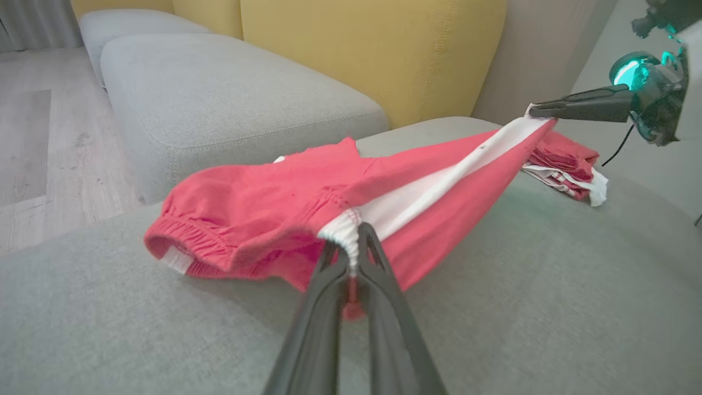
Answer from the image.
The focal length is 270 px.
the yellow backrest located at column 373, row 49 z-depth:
73 centimeters
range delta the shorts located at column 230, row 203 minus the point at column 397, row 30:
-44 centimeters
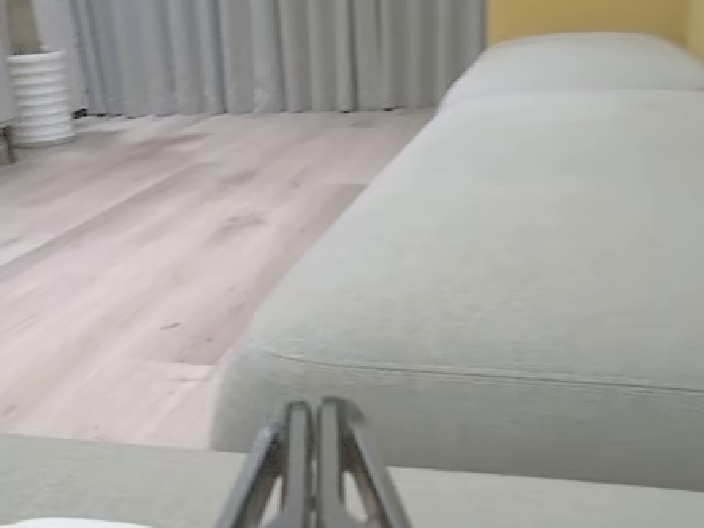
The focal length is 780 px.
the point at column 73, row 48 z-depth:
376 centimeters
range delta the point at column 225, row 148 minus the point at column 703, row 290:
241 centimeters
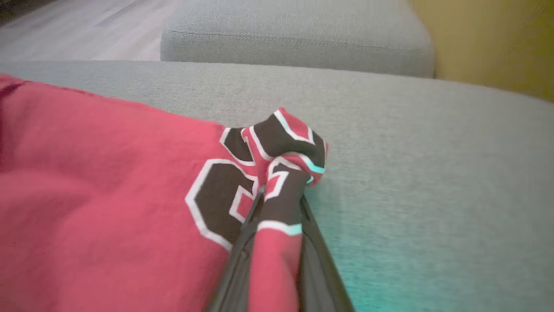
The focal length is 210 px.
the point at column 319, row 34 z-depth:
37 centimeters
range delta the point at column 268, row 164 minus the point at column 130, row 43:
-98 centimeters
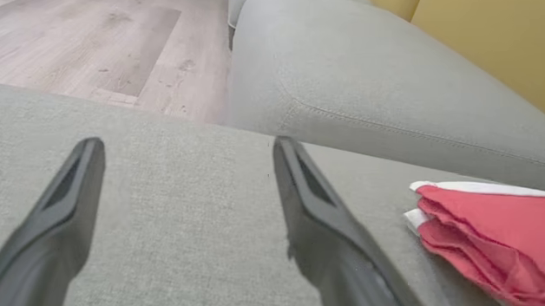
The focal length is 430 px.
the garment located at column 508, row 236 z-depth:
29 centimeters
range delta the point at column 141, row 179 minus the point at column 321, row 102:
-36 centimeters
